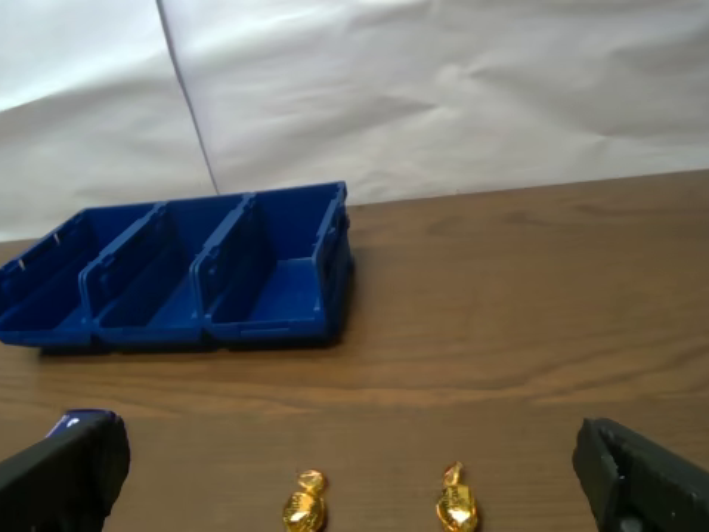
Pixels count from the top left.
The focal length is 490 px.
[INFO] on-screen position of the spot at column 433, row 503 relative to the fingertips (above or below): Below.
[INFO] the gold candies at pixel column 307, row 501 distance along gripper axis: 9.3 centimeters.
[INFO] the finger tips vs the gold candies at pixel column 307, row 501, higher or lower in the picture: Higher.
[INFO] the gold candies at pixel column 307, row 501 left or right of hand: Left.
